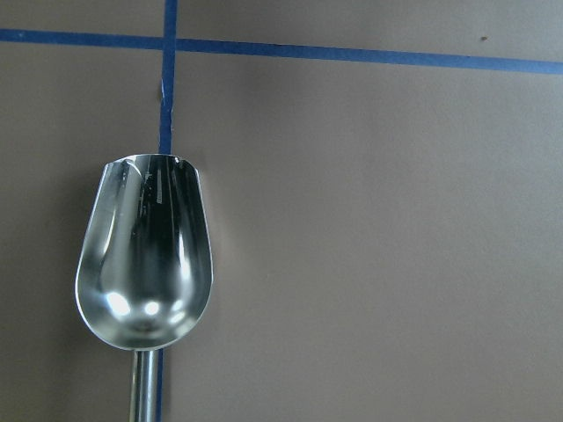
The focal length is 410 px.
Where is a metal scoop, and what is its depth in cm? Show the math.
Location: (145, 272)
Edge pixels: (77, 272), (206, 300)
Size in pixels = sqrt((206 - 77)^2 + (300 - 272)^2) = 132 px
Physical size: about 9.7 cm
Distance from the camera = focal length * physical size / size in pixels = 410 * 9.7 / 132 = 30.1 cm
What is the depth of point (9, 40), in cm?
32.7
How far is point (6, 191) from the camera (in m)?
0.33
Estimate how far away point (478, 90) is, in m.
0.35
